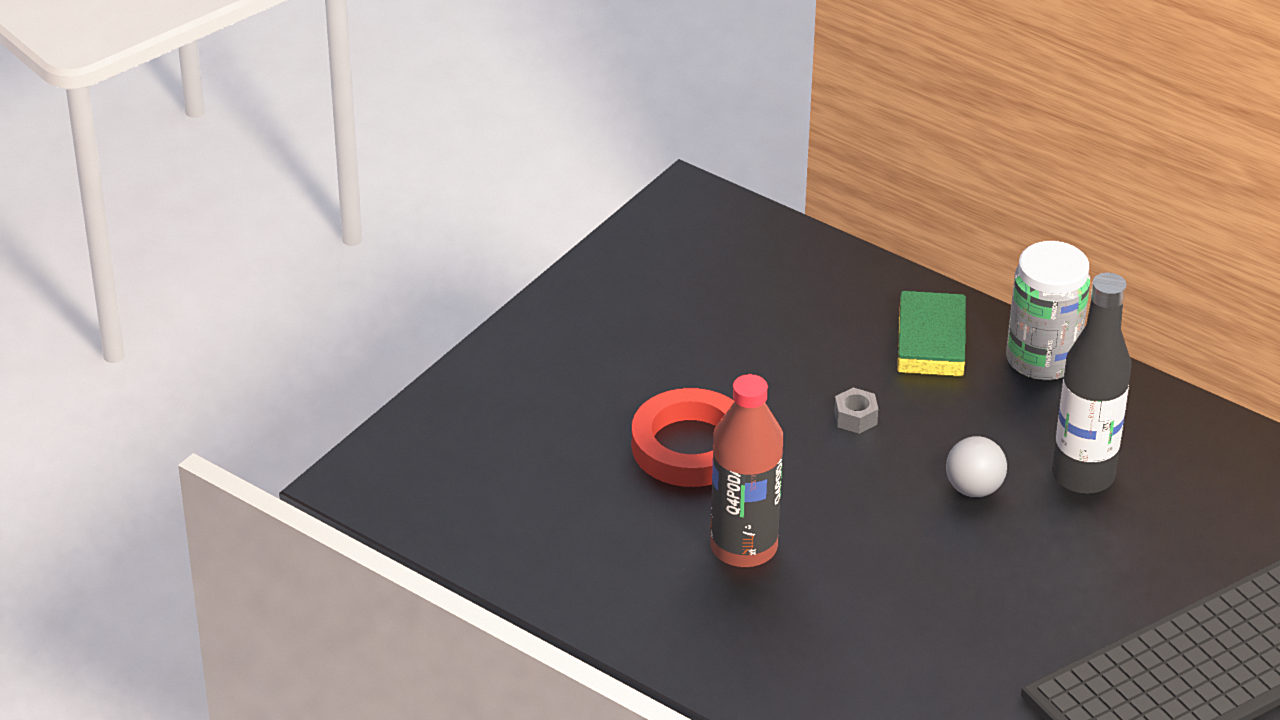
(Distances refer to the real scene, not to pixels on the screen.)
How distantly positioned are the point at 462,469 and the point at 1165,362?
0.907m

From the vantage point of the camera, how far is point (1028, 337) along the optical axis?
298.8 centimetres

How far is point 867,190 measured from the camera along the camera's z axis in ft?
11.655

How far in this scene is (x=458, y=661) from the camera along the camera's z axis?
2652mm

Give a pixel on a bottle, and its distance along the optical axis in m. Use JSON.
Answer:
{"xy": [1094, 394], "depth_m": 2.820}

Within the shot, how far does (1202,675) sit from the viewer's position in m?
2.703

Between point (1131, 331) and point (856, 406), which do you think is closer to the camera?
point (856, 406)

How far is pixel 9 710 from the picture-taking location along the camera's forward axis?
3.512 meters

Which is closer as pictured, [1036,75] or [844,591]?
[844,591]

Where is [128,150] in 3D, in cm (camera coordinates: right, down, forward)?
(-71.8, -29.4, 432.0)

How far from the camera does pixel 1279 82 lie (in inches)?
122.62

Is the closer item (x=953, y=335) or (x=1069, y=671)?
(x=1069, y=671)

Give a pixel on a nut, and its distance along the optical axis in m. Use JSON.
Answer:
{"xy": [858, 417], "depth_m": 2.948}

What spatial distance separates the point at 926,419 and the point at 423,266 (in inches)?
51.04

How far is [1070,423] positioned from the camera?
2.855 m

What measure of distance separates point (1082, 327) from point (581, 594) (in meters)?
0.579

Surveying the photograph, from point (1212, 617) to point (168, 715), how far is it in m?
1.303

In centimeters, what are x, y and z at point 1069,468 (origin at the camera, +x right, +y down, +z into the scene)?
(40.3, 10.2, 288.8)

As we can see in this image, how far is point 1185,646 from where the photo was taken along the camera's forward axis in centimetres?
272.5
